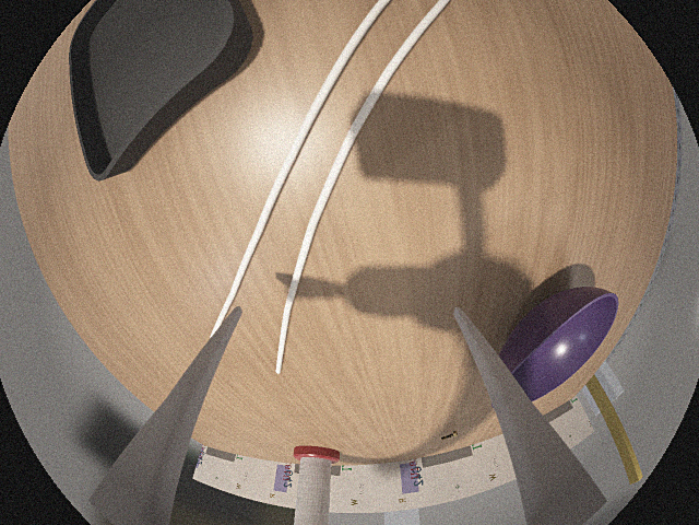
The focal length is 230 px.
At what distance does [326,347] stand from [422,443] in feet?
1.141

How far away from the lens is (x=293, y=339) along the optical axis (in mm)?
163

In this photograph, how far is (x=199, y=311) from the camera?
152 millimetres

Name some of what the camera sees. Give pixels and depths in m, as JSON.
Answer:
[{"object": "bowl", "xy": [564, 342], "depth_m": 0.157}]

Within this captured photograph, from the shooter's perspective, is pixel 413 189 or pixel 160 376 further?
pixel 160 376

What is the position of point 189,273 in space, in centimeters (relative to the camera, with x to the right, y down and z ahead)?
(-11.4, 0.8, 13.5)

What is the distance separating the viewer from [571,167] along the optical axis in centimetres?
9.2

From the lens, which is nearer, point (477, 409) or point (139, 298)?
point (139, 298)

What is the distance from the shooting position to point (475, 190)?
0.351ft

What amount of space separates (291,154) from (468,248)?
0.110 metres

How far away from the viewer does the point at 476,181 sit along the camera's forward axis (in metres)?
0.104

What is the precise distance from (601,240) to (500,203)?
142 millimetres

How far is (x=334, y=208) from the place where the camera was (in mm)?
114

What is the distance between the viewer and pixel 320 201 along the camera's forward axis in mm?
108

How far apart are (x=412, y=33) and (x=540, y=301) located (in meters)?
0.210

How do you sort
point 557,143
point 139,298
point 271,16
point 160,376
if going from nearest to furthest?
point 271,16
point 557,143
point 139,298
point 160,376

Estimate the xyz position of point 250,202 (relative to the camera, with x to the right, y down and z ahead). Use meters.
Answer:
(-0.053, -0.032, 0.112)

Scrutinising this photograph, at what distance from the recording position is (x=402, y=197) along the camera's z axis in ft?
0.363
